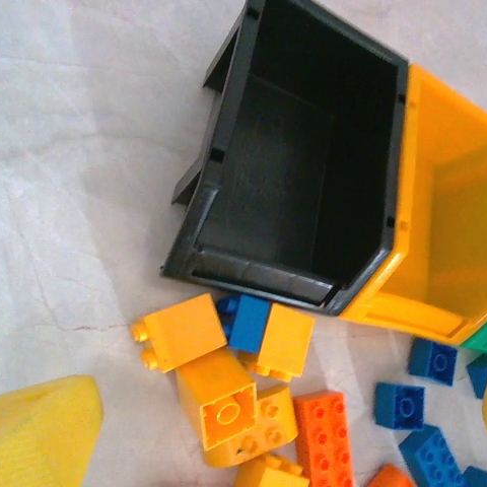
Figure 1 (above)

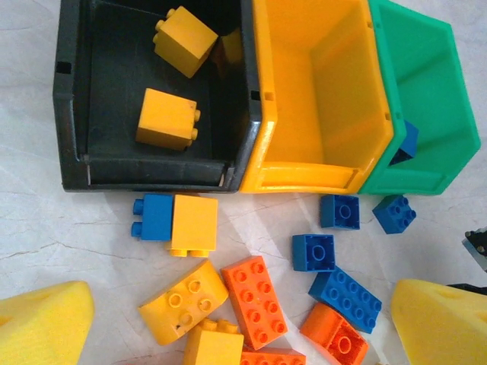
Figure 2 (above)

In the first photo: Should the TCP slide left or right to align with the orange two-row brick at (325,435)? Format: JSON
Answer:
{"value": "right"}
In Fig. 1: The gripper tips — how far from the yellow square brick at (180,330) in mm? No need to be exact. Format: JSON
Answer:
{"value_mm": 138}
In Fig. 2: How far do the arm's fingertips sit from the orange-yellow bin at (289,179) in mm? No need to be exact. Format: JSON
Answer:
{"value_mm": 161}
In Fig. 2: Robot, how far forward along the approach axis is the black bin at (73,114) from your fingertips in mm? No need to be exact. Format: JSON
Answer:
{"value_mm": 91}
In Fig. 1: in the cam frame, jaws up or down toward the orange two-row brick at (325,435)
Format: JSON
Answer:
{"value": "down"}
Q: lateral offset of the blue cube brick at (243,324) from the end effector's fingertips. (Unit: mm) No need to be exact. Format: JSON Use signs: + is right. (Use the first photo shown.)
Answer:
{"right_mm": -27}
